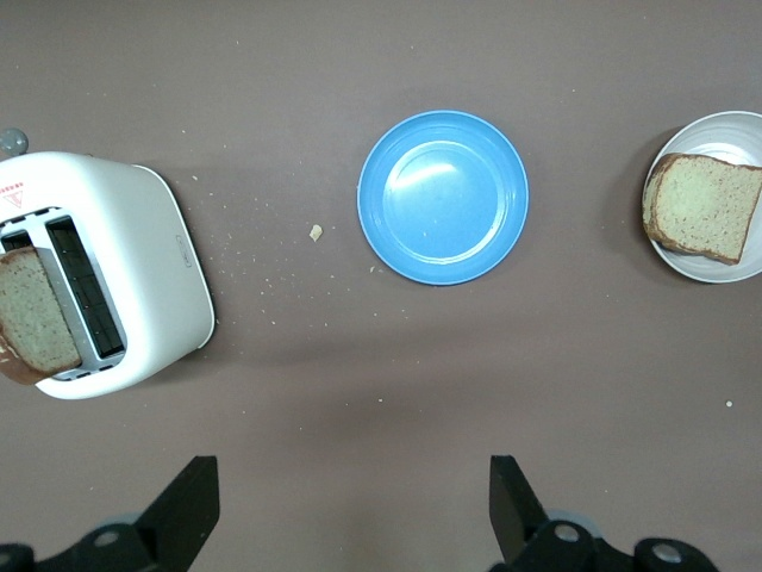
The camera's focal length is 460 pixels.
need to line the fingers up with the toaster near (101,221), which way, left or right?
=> left
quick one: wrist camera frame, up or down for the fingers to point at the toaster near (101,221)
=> up
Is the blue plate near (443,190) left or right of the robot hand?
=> right
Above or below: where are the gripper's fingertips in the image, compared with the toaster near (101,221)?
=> below
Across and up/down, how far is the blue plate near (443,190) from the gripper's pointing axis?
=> right by 3.1 inches, then up by 5.8 inches
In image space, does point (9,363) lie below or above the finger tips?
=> above
